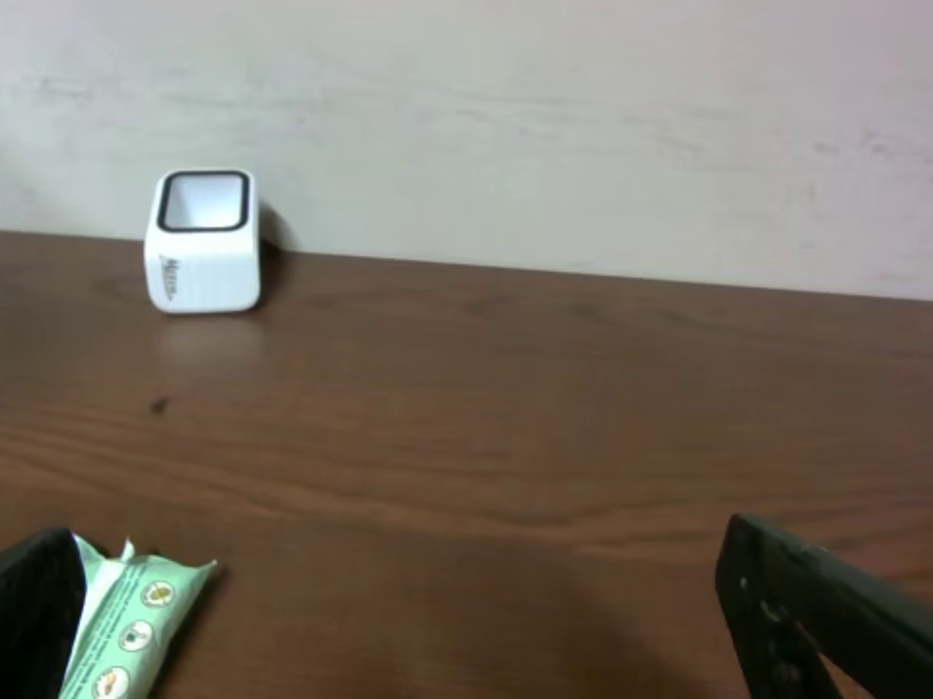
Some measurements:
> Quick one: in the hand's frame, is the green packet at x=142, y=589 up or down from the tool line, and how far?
down: 0.121m
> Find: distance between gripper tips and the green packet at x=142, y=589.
0.195m
